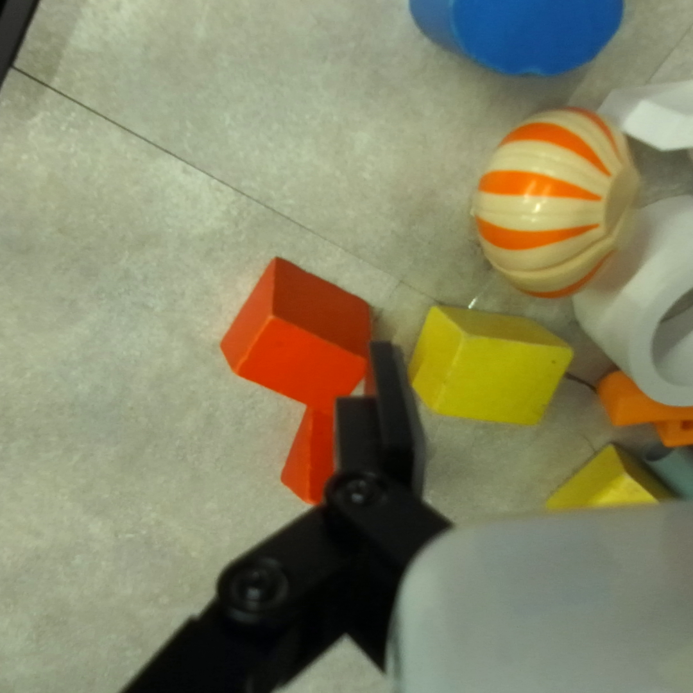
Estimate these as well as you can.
Is the 2.1 cm opening of the gripper too small for the striped ball at column 561, row 181? Yes or no?
Answer: Yes
Picture-wise, is the striped ball at column 561, row 181 up or down from the yellow block at column 489, row 364?
Answer: Up
To place the striped ball at column 561, row 181 at the horizontal centre of the image, should we move it left or right?
Answer: Left
Which lateral direction should the yellow block at column 489, row 364 be displaced in so that it is horizontally centred in the frame, the camera remaining stationary?
Answer: Left
